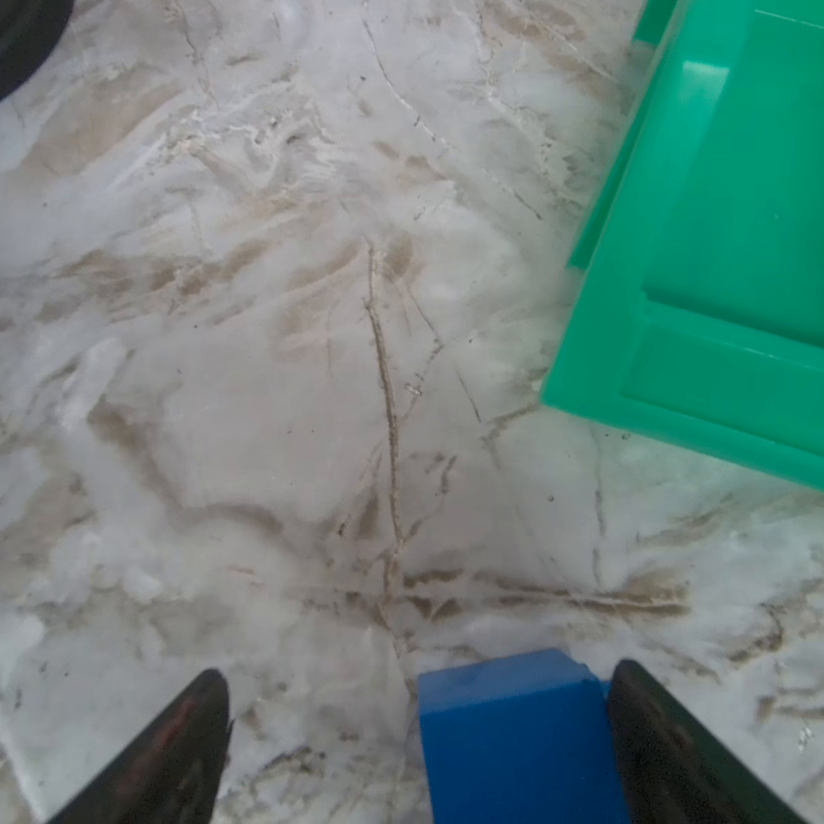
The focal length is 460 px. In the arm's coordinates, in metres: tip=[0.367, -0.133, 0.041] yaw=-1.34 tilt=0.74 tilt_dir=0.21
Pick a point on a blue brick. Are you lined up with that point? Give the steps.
Blue brick: at (515, 735)
Where the gripper would land if it went straight down: (416, 662)
Error right in the picture ≈ 0.018 m
Error up in the picture ≈ -0.006 m
Picture right, in the arm's axes = (cos(yaw), sin(yaw)) = (cos(-1.34), sin(-1.34)) = (0.229, -0.973)
Picture up, in the arm's axes = (-sin(yaw), cos(yaw)) = (0.973, 0.229)
Move = error right * picture right + error up * picture up = 0.018 * (0.229, -0.973) + (-0.006) * (0.973, 0.229) = (-0.002, -0.019) m
New position = tip + move = (0.367, -0.133) + (-0.002, -0.019) = (0.365, -0.152) m
Distance to move = sqrt((-0.002)^2 + (-0.019)^2) = 0.019 m
Lined up (within 0.02 m)? 0.019 < 0.02, so yes
